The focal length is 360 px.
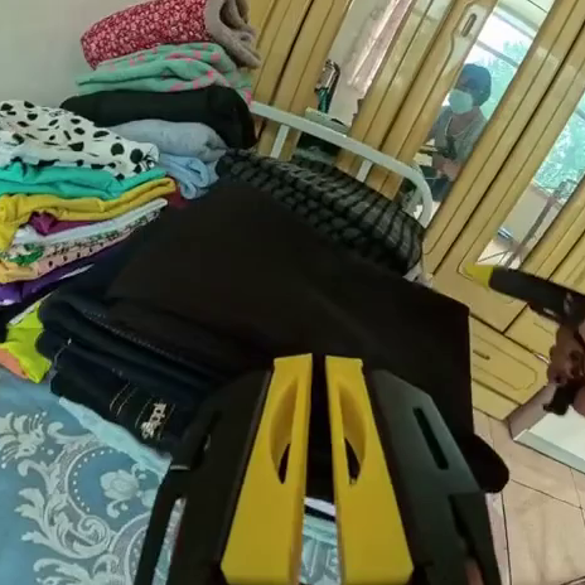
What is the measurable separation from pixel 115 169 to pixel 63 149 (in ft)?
0.362

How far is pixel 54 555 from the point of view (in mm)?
313

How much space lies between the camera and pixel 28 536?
31.7 cm

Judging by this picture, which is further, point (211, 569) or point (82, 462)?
point (82, 462)

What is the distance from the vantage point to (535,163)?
1.281 metres

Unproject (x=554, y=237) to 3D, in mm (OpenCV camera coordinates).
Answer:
(1184, -314, 1374)

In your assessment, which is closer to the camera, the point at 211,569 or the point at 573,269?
the point at 211,569

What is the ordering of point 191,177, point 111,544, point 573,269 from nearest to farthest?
point 111,544, point 191,177, point 573,269

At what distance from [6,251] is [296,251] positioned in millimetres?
445

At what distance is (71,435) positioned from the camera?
456 mm

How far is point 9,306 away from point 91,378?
0.754 feet

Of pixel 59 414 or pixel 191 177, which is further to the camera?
pixel 191 177

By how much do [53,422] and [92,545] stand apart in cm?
20.4

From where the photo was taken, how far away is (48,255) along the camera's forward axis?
48.7cm

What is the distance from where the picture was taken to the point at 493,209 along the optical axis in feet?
4.638

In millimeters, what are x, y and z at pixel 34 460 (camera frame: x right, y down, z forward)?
(-387, 222, 401)

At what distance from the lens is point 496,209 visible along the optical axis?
4.625 ft

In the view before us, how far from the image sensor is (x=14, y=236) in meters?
0.422

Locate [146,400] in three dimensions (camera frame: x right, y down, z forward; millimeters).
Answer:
(-175, 120, 387)

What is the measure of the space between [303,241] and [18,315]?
48.4 cm

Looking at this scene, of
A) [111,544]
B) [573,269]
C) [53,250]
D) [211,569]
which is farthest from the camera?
[573,269]

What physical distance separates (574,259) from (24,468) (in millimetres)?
2011

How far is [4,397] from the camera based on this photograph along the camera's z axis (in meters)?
0.453
